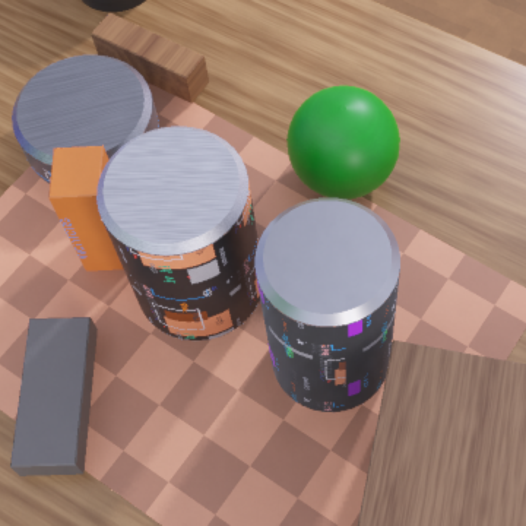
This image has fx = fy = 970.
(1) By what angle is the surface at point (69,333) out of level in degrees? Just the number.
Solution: 0
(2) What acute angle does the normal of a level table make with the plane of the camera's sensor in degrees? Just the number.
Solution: 62
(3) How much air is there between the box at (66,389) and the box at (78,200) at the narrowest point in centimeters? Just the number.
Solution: 3.8
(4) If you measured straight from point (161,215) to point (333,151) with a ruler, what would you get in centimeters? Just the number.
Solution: 12.1
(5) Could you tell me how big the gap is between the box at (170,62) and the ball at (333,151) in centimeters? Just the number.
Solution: 7.9
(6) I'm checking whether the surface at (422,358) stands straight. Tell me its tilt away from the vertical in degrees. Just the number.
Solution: 90
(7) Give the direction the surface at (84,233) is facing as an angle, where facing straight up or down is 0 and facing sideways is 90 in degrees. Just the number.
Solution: 90
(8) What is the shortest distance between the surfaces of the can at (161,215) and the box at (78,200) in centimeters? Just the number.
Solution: 0.7
